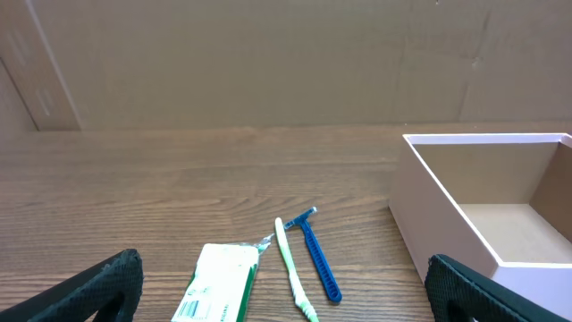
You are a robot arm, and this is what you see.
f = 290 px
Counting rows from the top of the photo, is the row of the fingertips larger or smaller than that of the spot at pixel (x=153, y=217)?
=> The row number is larger for the fingertips.
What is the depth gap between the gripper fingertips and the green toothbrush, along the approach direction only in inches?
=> 4.2 in forward.
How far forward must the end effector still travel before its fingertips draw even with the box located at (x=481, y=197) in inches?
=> Roughly 9.7 in ahead of the tips.
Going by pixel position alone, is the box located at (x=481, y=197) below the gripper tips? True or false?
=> False.
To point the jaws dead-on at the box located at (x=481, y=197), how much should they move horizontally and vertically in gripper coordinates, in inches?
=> Go 10.0 in right and 5.3 in down.
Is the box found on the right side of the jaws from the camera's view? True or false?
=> true
